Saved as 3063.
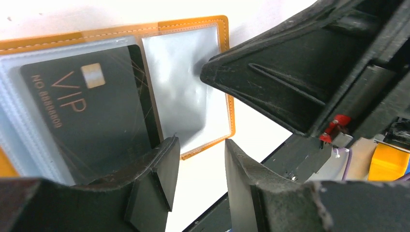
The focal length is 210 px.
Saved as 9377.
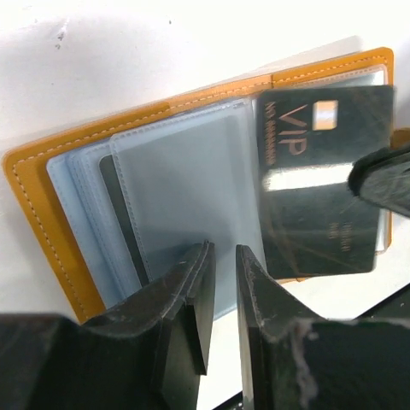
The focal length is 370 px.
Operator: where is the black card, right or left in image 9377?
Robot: right
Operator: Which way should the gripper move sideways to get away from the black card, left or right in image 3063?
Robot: right
